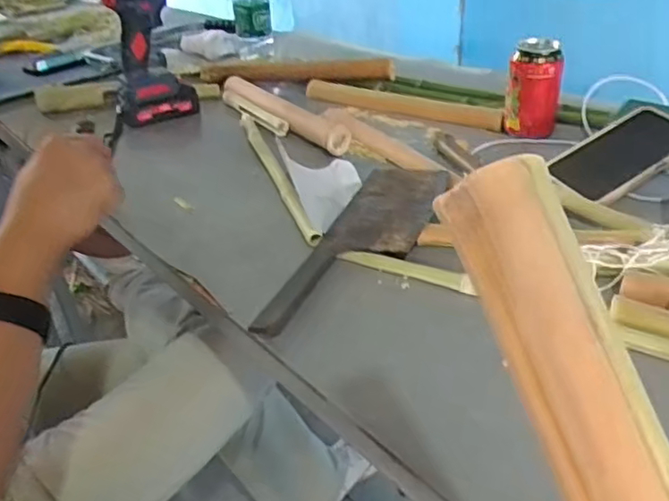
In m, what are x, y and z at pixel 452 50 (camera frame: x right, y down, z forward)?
(0.290, -0.493, 1.571)

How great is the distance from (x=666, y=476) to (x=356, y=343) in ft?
1.097

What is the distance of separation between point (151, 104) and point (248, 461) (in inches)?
22.21

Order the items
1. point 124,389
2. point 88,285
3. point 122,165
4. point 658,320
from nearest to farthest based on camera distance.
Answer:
point 658,320
point 124,389
point 122,165
point 88,285

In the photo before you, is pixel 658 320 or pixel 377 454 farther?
pixel 658 320

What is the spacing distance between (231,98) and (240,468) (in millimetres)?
570

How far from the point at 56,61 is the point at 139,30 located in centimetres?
40.6

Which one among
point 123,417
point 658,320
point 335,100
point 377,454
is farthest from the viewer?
point 335,100

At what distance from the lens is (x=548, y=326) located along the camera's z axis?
0.594 feet

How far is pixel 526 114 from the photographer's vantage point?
2.533ft

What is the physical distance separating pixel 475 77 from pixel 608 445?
921 mm

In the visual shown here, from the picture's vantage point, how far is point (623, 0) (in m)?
1.264

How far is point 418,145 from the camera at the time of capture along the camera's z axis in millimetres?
797

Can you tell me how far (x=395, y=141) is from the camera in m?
0.809

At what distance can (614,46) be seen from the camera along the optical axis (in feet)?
4.243

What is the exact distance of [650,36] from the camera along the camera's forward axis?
4.061 feet

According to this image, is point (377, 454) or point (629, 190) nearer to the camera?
point (377, 454)

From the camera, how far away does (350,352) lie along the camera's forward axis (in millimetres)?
489

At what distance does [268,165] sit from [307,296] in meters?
0.247

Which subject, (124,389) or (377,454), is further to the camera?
(124,389)

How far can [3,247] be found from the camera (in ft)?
1.632

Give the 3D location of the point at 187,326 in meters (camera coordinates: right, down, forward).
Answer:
(-0.166, 0.086, 0.717)

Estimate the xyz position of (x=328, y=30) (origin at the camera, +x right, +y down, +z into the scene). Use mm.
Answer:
(-16, -601, 1742)
